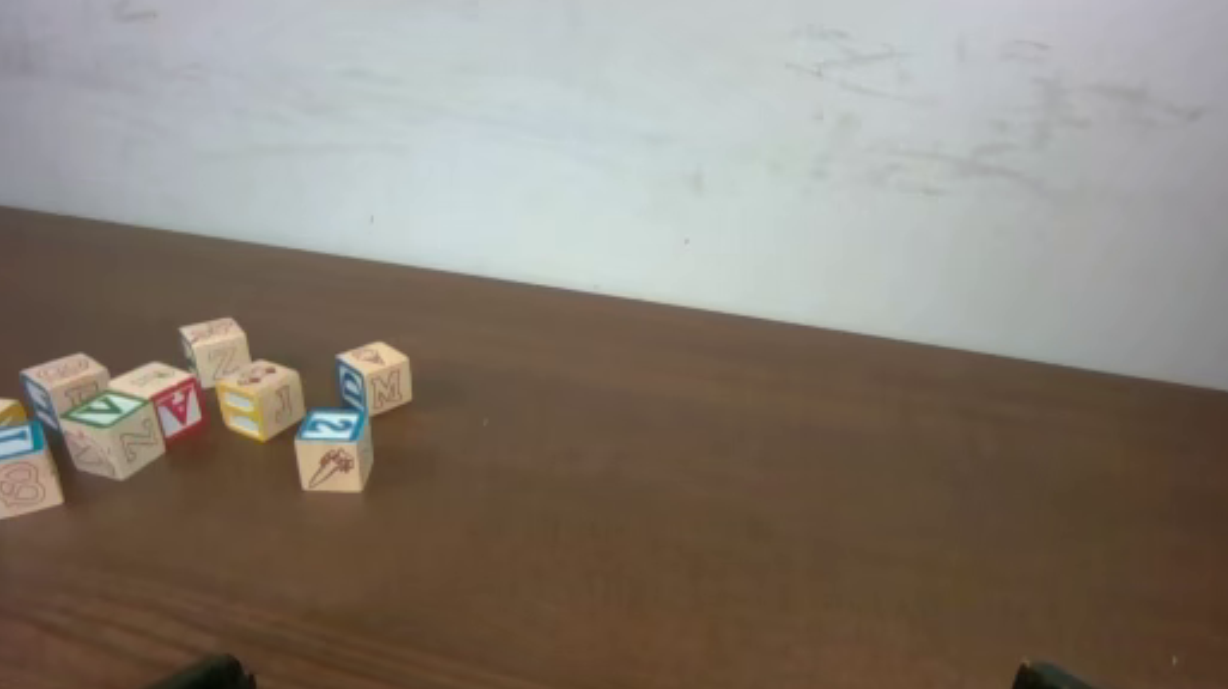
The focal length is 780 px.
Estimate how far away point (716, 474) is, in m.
0.427
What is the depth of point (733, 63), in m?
0.535
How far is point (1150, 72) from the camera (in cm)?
48.9
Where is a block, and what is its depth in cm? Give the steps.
Position in the image: (259, 398)
Edge pixels: (223, 419), (300, 380)
Span in the image = √((300 − 223)² + (419 − 380)²) = 86 px
Real span ≈ 4.6 cm
Depth = focal length × real span ÷ span in the image = 780 × 4.6 ÷ 86 = 41.7 cm
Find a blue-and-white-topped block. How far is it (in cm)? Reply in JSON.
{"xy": [336, 446], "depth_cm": 37.5}
